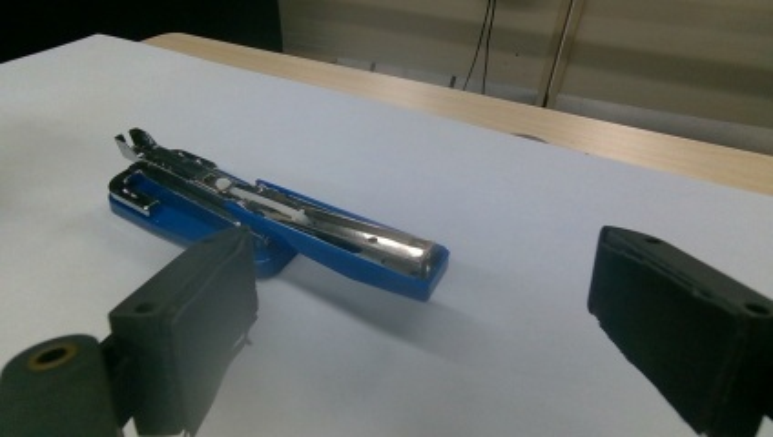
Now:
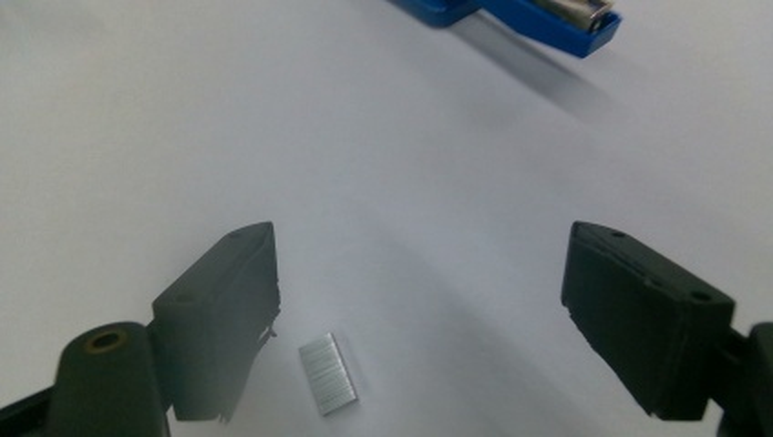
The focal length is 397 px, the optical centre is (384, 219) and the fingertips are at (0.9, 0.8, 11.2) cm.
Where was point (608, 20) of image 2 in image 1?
[437, 259]
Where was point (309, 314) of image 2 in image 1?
out of view
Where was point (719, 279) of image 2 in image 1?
out of view
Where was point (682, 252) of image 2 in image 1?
out of view
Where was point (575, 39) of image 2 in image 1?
[411, 285]
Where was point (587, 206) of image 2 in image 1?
out of view
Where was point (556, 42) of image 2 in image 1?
[395, 288]
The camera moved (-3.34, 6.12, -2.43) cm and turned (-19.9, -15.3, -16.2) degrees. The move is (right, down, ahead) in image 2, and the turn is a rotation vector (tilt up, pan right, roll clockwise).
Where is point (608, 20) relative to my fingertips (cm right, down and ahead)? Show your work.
Same point in image 1: (437, 259)
Lens distortion: small
With the camera's turn undone = (437, 259) rotated by (19.9, 15.3, 16.2) degrees = (559, 149)
Parallax in y = 149 - 20 = 129 px
Pixels from centre = 149 - 219 = -70 px
Depth = (focal length * move down - pixels from centre * move ahead) / parallax = (397 * 6.12 - (-70) * (-2.43)) / 129 = (2429.64 - 170.1) / 129 = 2259.54 / 129 = 17.5 cm
Right of the camera ~ 10.0 cm
Down from the camera ~ -8.9 cm
From the fingertips = (right, down, depth) - fingertips = (10.0, -8.9, 17.5) - (0.9, 0.8, 11.2) = (9.1, -9.7, 6.3) cm
Would the fingertips close on that exact spot? no
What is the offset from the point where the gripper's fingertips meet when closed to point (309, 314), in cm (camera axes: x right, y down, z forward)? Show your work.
Same point in image 1: out of view, so can't triangulate
Estimated depth ~ 15.2 cm
Right of the camera = (x - centre x) * depth / focal length = (309 - 384) * 15.2 / 397 = -2.9 cm
Down from the camera = (y - centre y) * depth / focal length = (314 - 219) * 15.2 / 397 = 3.6 cm
From the fingertips = (right, down, depth) - fingertips = (-2.9, 3.6, 15.2) - (0.9, 0.8, 11.2) = (-3.8, 2.8, 4.0) cm
Would the fingertips close on that exact spot? no
